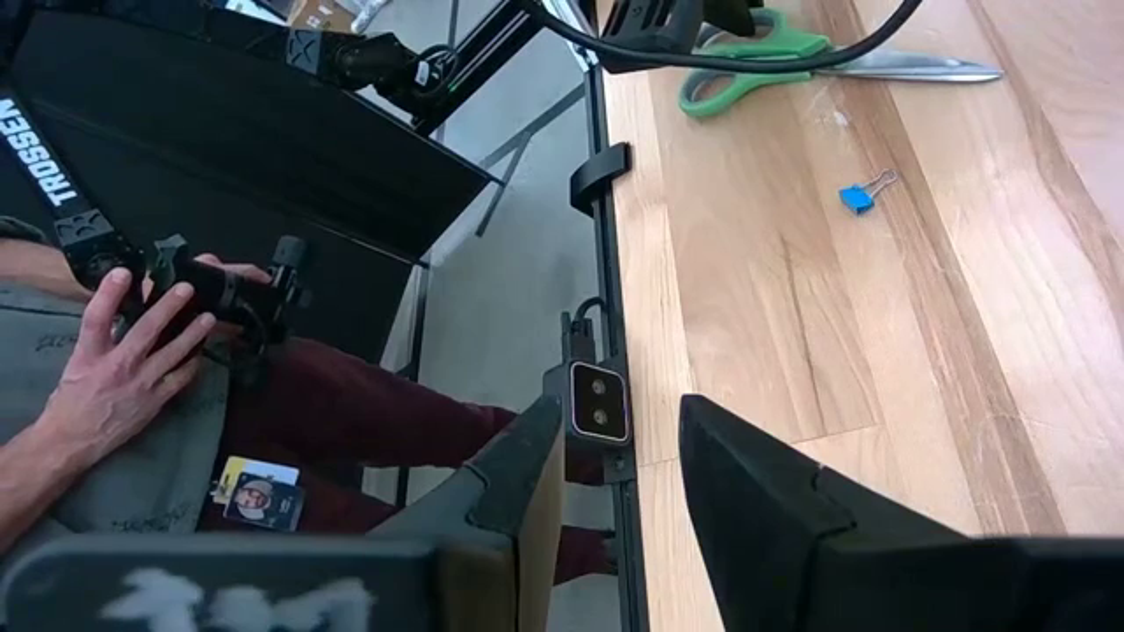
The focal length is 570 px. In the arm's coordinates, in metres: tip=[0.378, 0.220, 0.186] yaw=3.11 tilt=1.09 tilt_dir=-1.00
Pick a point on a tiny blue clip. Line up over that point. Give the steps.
Tiny blue clip: at (856, 195)
Where the gripper would land: (938, 510)
Error right in the picture ≈ 0.004 m
Error up in the picture ≈ 0.149 m
Picture right, in the arm's axes = (cos(yaw), sin(yaw)) = (cos(3.11), sin(3.11)) = (-1.000, 0.032)
Picture up, in the arm's axes = (-sin(yaw), cos(yaw)) = (-0.032, -1.000)
Move = error right * picture right + error up * picture up = 0.004 * (-1.000, 0.032) + 0.149 * (-0.032, -1.000) = (-0.009, -0.149) m
Goal = tip + move = (0.378, 0.220) + (-0.009, -0.149) = (0.369, 0.071) m
Distance to move = sqrt((-0.009)^2 + (-0.149)^2) = 0.149 m
Lined up before the move (within 0.02 m)? 0.149 >= 0.02, so no
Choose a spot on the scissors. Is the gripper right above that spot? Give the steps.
Scissors: at (791, 43)
Where the gripper would land: (938, 510)
Error right in the picture ≈ -0.004 m
Error up in the picture ≈ 0.265 m
Picture right, in the arm's axes = (cos(yaw), sin(yaw)) = (cos(3.11), sin(3.11)) = (-1.000, 0.032)
Picture up, in the arm's axes = (-sin(yaw), cos(yaw)) = (-0.032, -1.000)
Move = error right * picture right + error up * picture up = -0.004 * (-1.000, 0.032) + 0.265 * (-0.032, -1.000) = (-0.004, -0.265) m
Goal = tip + move = (0.378, 0.220) + (-0.004, -0.265) = (0.374, -0.045) m
Distance to move = sqrt((-0.004)^2 + (-0.265)^2) = 0.265 m
Lined up (within 0.02 m)? 0.265 >= 0.02, so no
